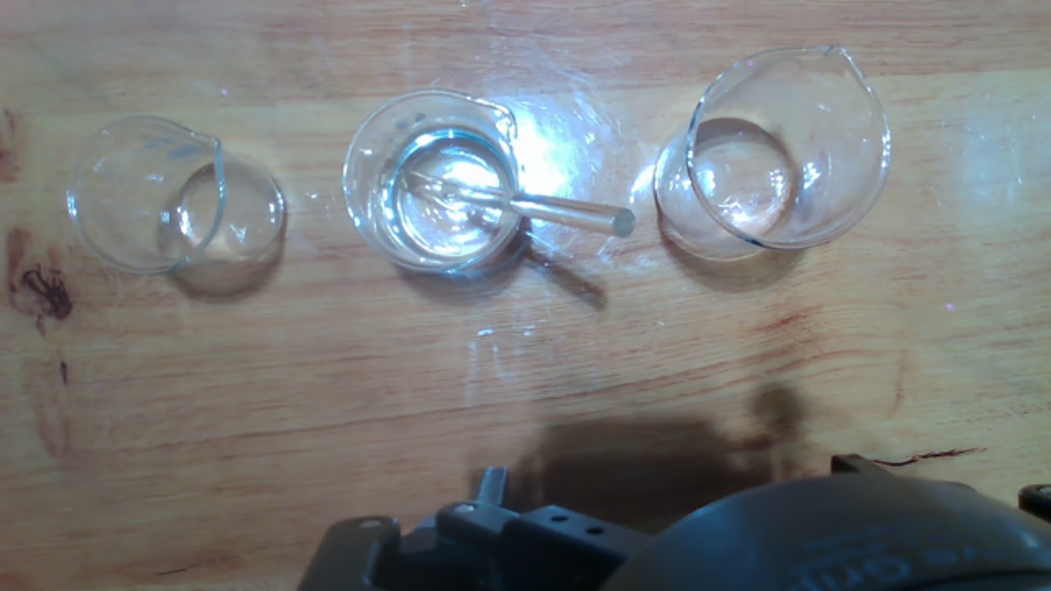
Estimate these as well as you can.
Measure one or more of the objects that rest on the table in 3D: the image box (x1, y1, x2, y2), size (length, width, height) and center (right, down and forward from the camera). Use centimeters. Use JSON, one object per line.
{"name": "clear glass beaker", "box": [343, 90, 521, 273], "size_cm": [9.9, 9.3, 2.2], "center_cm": [-5.2, -6.4, 41.4]}

